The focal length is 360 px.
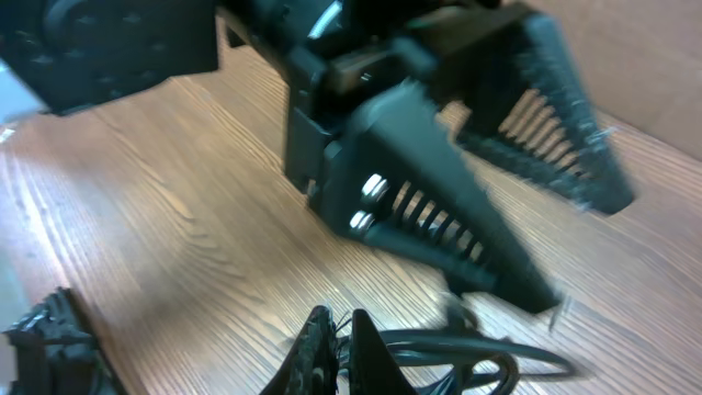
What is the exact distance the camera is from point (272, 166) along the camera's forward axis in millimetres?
576

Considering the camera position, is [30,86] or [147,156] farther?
[147,156]

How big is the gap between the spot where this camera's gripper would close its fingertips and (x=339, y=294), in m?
0.390

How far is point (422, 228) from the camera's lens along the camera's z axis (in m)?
0.123

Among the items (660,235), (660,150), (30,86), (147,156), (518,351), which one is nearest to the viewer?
(30,86)

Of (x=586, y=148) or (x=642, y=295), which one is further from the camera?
(x=642, y=295)

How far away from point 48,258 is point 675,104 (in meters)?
0.934

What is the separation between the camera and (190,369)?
46.1 centimetres

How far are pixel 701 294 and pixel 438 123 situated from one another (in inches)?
20.13

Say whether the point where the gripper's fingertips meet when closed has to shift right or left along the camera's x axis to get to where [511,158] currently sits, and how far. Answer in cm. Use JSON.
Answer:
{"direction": "right", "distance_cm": 7.1}

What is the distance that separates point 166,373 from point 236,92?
46.9 cm

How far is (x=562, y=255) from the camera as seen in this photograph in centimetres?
44.9

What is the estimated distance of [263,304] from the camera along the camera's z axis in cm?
48.2

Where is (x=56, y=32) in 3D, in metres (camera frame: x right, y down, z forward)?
(-0.095, -0.053, 0.115)

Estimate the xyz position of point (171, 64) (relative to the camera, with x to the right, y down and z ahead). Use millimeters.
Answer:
(-70, -52, 141)

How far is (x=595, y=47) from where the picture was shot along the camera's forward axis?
0.471 metres

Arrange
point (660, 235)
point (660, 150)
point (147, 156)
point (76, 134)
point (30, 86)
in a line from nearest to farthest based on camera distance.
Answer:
point (30, 86) < point (660, 235) < point (660, 150) < point (147, 156) < point (76, 134)

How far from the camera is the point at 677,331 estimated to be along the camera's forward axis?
0.396m

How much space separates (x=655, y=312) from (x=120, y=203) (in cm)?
76.9

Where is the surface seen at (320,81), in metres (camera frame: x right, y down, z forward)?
(-0.008, -0.032, 0.099)

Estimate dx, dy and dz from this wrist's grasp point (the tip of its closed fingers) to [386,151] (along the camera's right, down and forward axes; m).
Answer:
(0.011, -0.046, 0.000)

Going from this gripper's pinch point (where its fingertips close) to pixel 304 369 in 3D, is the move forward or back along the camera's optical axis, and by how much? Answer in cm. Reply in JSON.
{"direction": "back", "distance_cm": 3.3}

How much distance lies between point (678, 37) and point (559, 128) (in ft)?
1.395

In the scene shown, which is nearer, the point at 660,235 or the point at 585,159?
the point at 585,159

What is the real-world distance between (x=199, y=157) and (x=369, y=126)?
580 mm

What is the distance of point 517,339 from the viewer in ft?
1.368

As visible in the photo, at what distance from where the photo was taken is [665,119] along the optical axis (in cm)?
47.0
